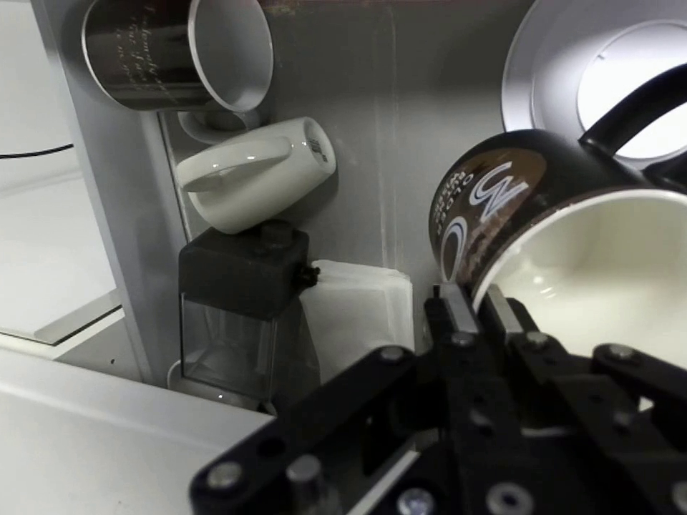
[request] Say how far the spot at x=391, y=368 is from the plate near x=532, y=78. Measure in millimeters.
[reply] 261 millimetres
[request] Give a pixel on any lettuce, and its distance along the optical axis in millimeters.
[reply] I can't spot any lettuce.
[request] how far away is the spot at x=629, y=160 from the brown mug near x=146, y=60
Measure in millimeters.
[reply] 309 millimetres
